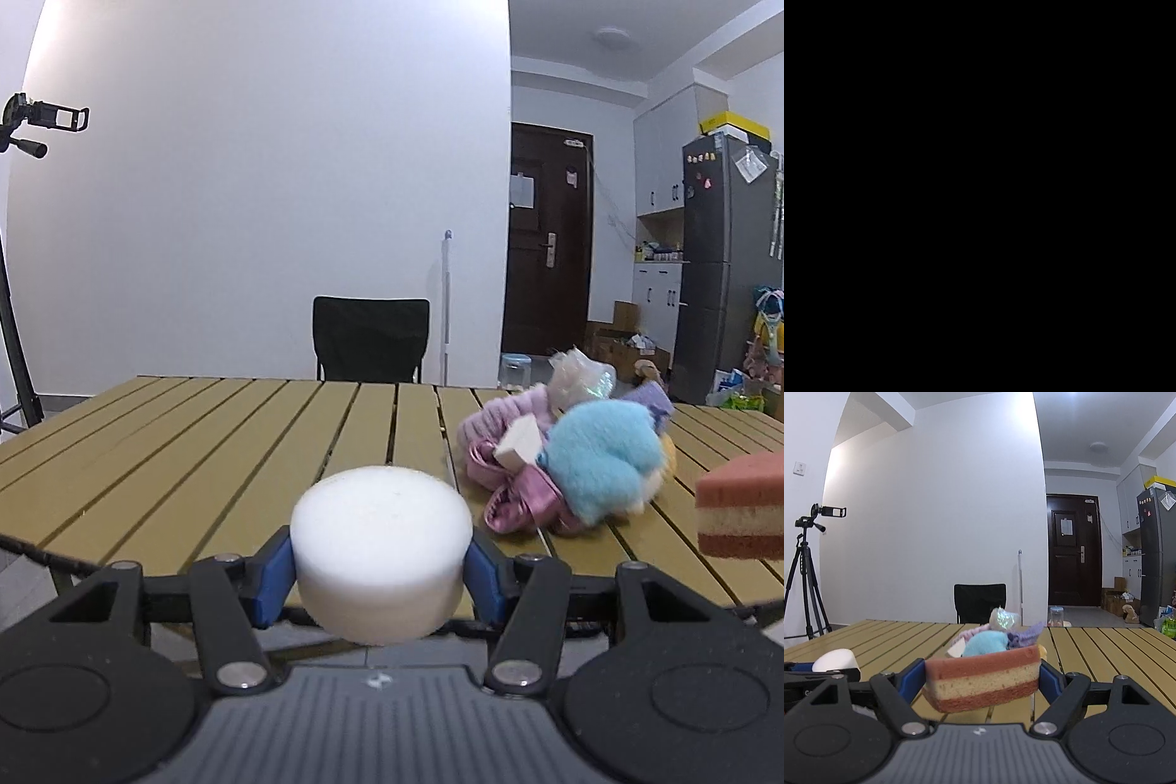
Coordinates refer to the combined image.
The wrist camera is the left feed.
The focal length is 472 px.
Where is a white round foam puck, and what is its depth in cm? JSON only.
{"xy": [382, 556], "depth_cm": 12.0}
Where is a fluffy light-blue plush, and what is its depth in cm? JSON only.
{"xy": [599, 467], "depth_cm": 29.5}
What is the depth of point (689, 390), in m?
2.617
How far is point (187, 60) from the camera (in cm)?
156.8
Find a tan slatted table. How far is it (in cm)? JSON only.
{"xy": [207, 467], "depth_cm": 42.2}
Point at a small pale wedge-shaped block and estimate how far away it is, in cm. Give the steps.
Location: (517, 445)
Edge pixels: (505, 433), (538, 455)
Size in pixels = √((538 − 505)² + (455 − 433)²) = 40 px
Actual size ≈ 3.0 cm
Distance from the camera = focal length × actual size / size in pixels = 472 × 3.0 / 40 = 35.4 cm
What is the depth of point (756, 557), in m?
0.130
